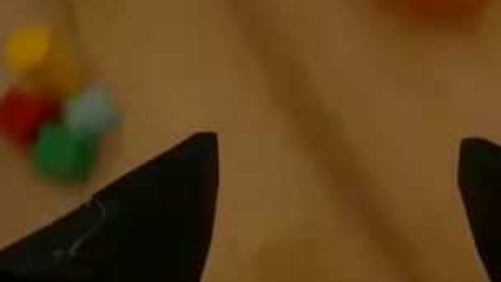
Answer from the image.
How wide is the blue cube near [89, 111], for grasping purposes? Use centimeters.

3.2 centimeters

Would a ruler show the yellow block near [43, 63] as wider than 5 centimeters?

Nope

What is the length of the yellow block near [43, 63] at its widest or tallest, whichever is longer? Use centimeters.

5.8 centimeters

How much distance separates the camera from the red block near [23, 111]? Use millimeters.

358 millimeters

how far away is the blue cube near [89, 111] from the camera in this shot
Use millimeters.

371 millimeters

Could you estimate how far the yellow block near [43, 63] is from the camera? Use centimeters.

34.6 centimeters

